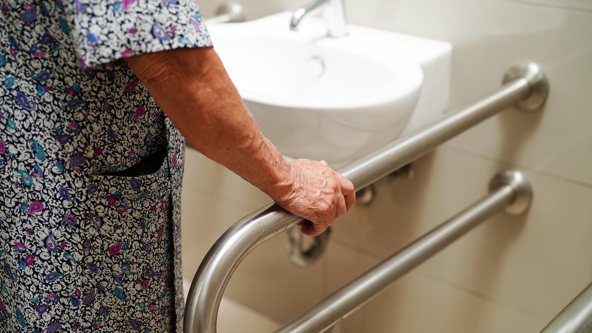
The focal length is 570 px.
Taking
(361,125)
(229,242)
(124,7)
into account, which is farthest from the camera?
(361,125)

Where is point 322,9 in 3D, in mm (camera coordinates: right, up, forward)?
(50, 291, 1059)

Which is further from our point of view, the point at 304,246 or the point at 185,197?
the point at 185,197

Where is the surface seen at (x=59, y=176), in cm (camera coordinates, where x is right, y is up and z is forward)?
(-24, -1, 57)

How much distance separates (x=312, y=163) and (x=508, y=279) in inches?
26.0

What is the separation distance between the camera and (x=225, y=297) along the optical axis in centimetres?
162

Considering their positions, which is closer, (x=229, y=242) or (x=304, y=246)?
(x=229, y=242)

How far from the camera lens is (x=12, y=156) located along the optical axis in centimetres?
55

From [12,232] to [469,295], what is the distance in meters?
0.91

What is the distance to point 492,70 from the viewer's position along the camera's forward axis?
1.00m

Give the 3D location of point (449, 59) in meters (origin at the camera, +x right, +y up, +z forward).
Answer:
(0.28, 0.19, 1.02)

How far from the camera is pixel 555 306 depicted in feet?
3.53

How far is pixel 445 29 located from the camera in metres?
1.02

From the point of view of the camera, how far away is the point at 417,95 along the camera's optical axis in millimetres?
863

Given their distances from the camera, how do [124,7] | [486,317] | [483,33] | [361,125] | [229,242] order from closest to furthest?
[124,7], [229,242], [361,125], [483,33], [486,317]

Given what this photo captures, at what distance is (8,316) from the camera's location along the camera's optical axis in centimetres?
65

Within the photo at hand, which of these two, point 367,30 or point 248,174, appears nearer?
point 248,174

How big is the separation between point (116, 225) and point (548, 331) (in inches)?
17.8

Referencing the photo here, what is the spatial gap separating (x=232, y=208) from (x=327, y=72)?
1.88 ft

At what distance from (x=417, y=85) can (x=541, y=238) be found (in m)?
0.43

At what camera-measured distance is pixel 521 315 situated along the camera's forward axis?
44.0 inches

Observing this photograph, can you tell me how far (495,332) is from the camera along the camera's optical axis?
1.15 metres

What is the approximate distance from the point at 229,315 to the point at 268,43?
2.54ft
